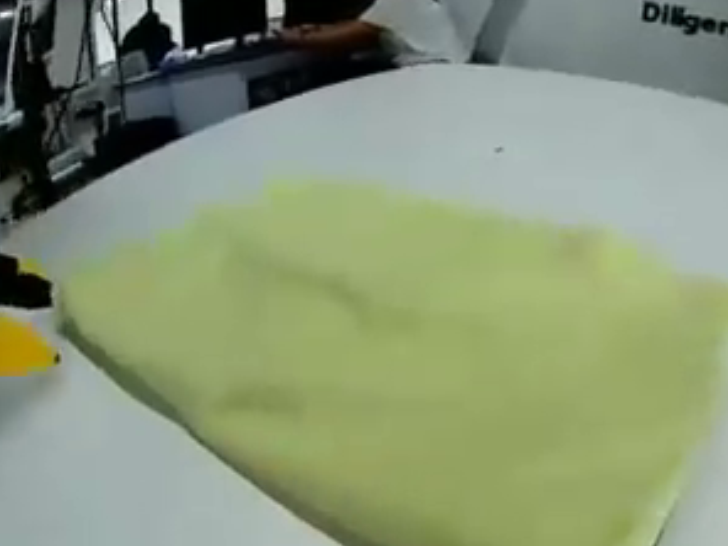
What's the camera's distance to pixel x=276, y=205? 384 millimetres
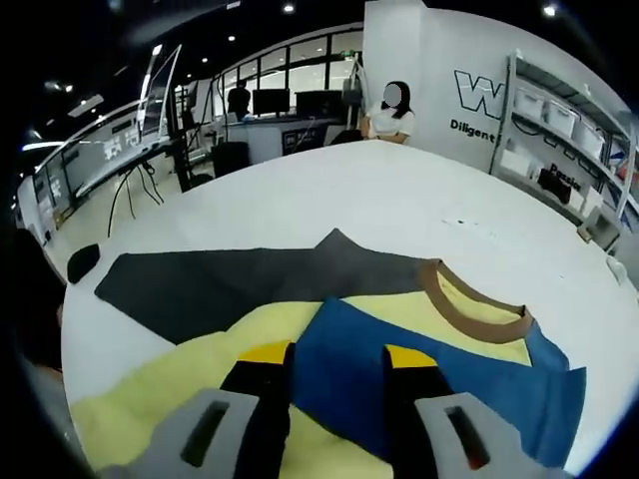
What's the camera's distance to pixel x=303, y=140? 1918 millimetres
